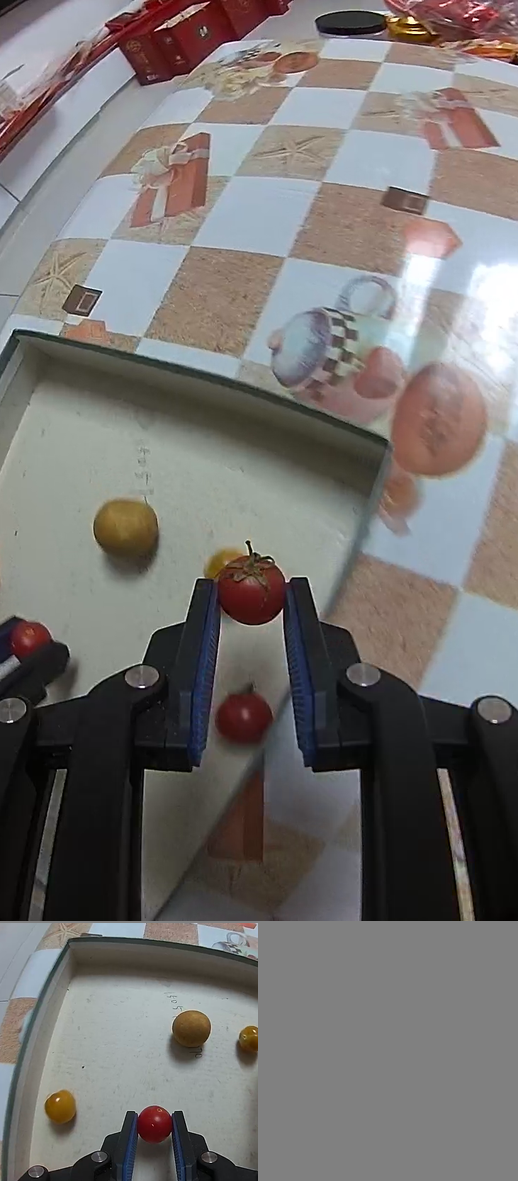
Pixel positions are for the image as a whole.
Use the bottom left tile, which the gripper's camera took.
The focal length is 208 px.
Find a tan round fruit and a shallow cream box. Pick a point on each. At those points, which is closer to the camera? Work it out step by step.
Tan round fruit: at (191, 1028), depth ≈ 13.5 cm
Shallow cream box: at (72, 1009), depth ≈ 16.3 cm
Depths: 13.5 < 16.3
Answer: tan round fruit
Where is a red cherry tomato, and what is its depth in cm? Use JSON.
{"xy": [154, 1124], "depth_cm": 11.0}
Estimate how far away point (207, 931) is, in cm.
20.4
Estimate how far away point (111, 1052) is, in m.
0.153
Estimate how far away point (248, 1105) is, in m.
0.147
